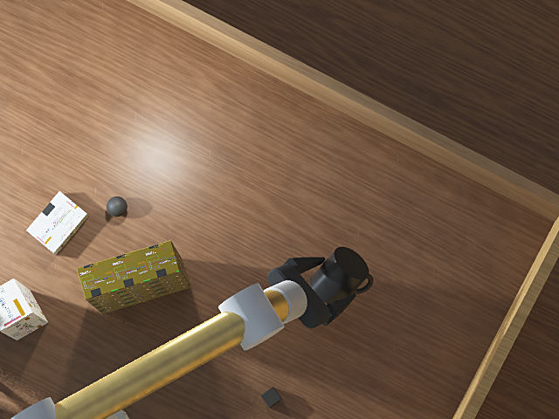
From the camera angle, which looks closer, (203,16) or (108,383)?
(108,383)

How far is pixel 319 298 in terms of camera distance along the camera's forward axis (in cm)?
379.9

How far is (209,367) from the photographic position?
4.131 metres

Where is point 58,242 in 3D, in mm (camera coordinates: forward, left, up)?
(4138, 421, -63)

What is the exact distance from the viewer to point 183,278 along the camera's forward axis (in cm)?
398.0

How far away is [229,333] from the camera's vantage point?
3.633 metres

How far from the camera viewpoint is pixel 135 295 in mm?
4022

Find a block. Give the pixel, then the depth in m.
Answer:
(271, 397), 4.091 m

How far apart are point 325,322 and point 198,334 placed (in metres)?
0.282

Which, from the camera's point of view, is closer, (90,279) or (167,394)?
(90,279)

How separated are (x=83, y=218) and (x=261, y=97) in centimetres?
41.8

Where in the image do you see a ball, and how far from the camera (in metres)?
(116, 206), 4.139 metres

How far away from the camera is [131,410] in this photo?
13.530 ft

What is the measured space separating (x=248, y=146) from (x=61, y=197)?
373mm

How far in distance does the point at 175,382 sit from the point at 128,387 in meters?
0.566

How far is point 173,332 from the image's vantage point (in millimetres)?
4143

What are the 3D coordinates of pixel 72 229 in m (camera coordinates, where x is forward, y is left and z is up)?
(4.140, 0.395, -0.038)

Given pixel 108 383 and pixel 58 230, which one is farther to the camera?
pixel 58 230

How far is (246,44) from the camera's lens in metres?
4.043
